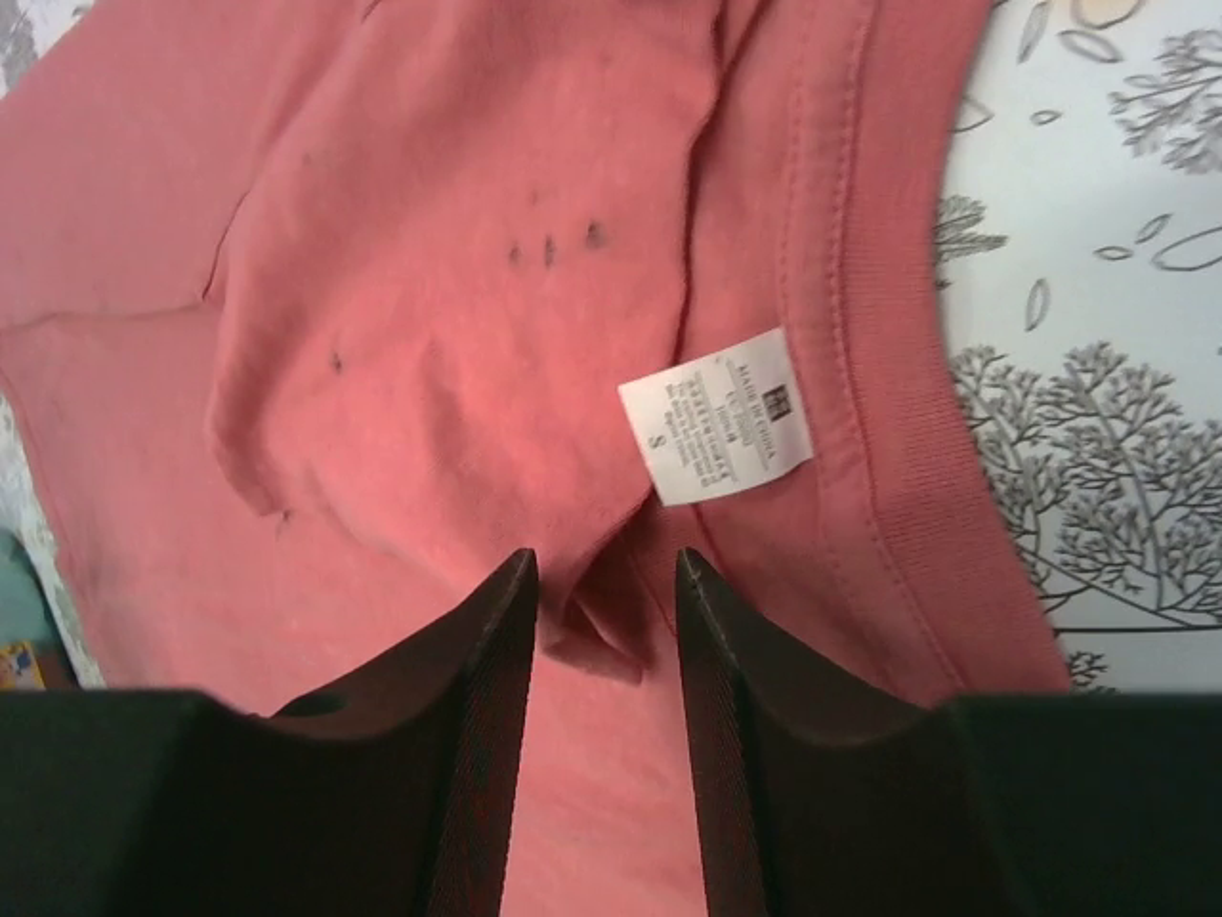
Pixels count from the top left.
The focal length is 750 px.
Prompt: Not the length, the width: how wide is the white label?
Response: 1.2 inches

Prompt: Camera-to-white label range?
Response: 5.3 inches

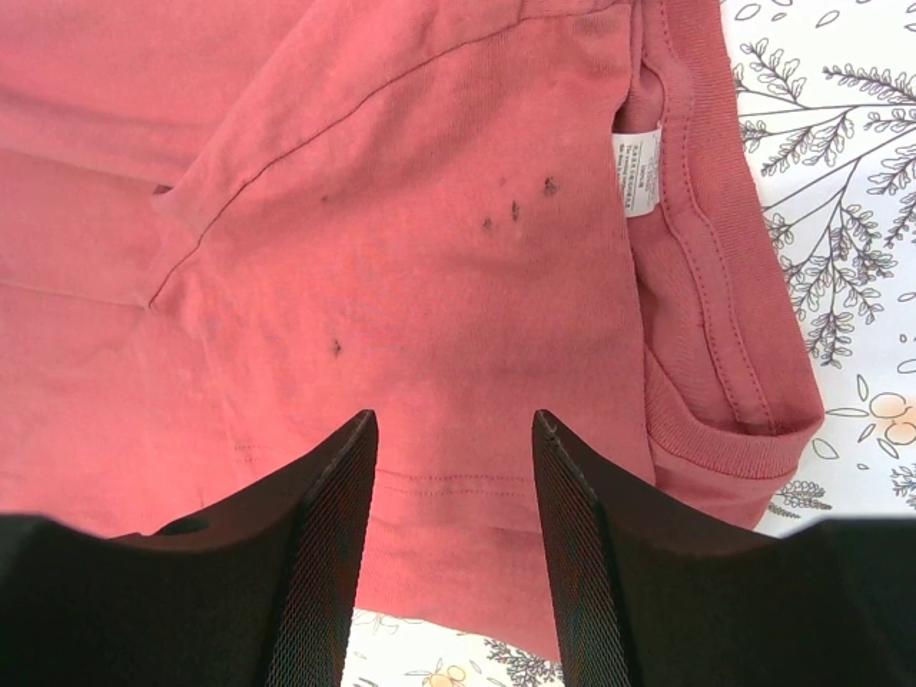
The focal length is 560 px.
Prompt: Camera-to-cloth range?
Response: 8.2 inches

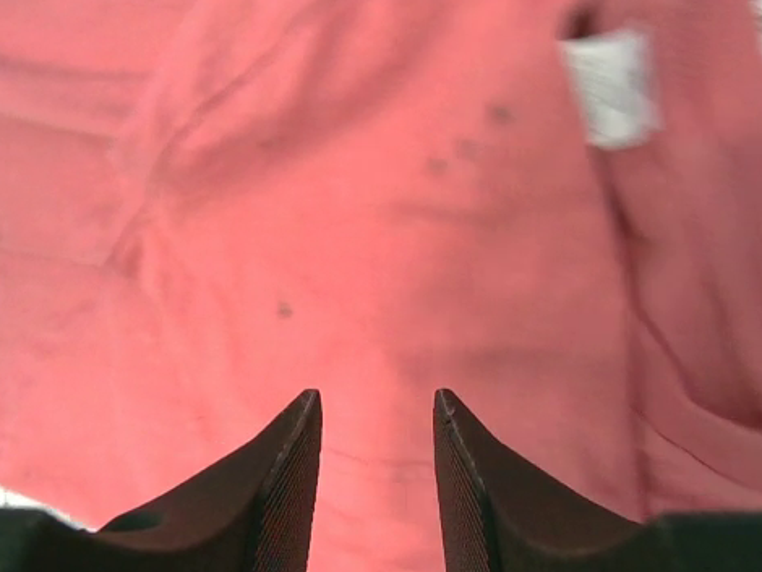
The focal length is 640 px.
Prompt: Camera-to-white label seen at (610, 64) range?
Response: 5.8 inches

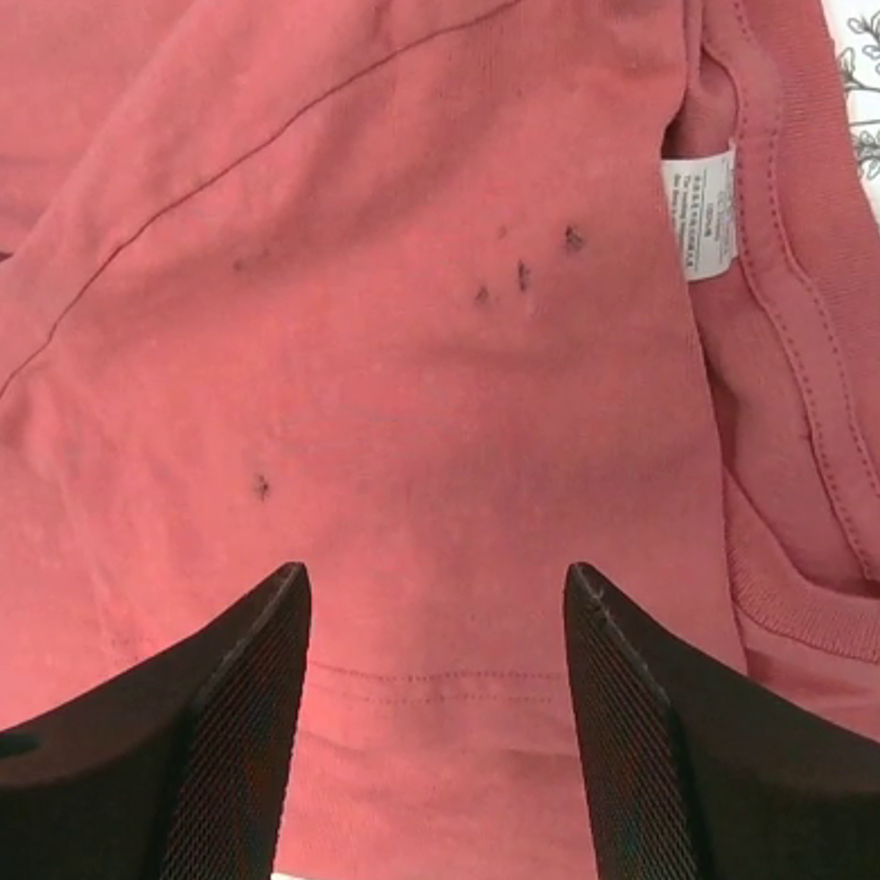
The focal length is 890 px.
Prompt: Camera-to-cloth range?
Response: 8.4 inches

